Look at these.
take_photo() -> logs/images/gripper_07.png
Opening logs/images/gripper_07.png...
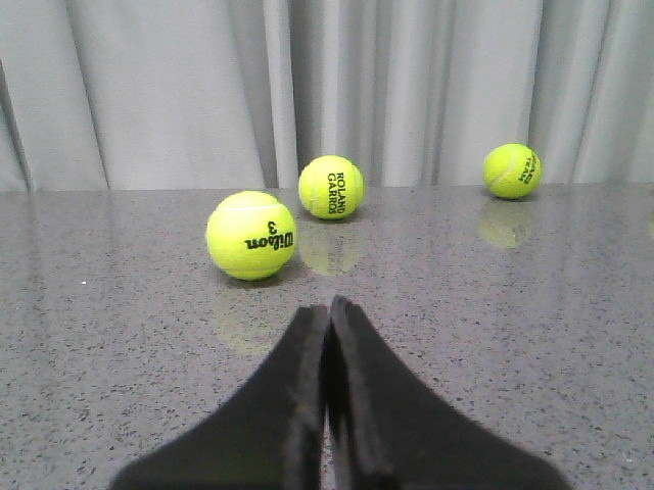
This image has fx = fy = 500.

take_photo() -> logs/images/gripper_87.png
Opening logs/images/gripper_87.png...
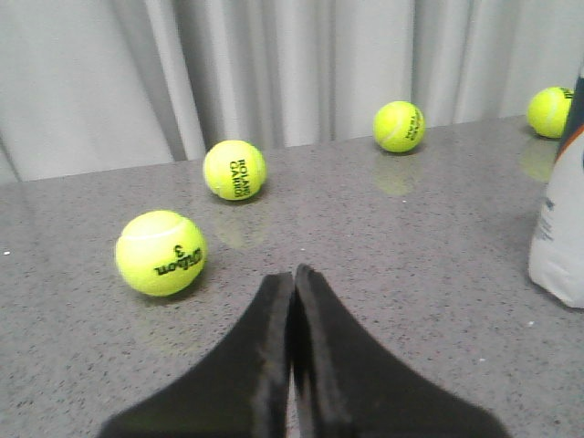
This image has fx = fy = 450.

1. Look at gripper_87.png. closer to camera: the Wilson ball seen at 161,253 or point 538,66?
The closer one is the Wilson ball seen at 161,253.
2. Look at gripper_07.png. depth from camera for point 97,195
About 627 mm from the camera.
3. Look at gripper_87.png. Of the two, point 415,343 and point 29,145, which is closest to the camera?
I'd say point 415,343.
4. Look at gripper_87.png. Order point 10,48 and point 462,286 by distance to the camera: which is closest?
Point 462,286 is nearer the lens.
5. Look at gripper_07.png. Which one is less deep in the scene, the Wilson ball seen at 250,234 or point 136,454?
Point 136,454 is closest.
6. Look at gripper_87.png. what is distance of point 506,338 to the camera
Its depth is about 308 mm.
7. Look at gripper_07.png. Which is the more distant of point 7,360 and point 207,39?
Point 207,39 is the farther one.
